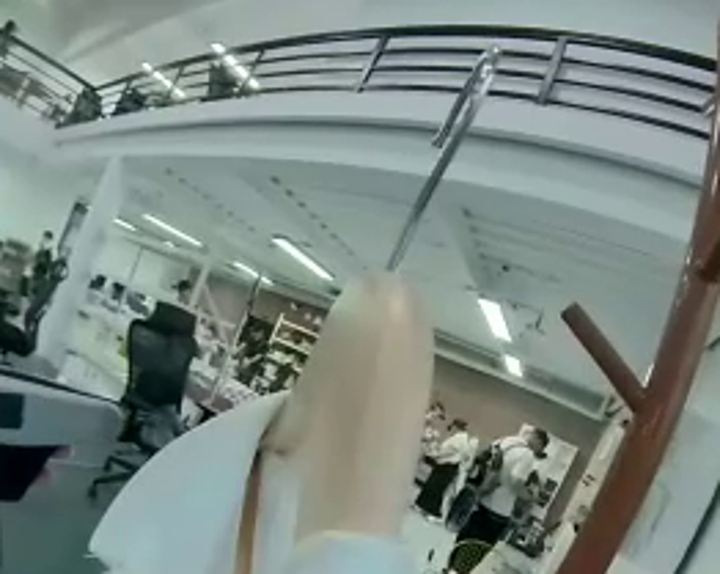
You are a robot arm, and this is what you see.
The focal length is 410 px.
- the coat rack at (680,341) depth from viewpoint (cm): 27
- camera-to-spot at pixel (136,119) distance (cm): 433
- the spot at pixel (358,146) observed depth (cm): 269
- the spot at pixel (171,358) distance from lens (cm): 238
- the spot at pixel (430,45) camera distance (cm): 305
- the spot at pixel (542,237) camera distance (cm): 304
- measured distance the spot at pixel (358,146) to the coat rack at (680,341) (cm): 261
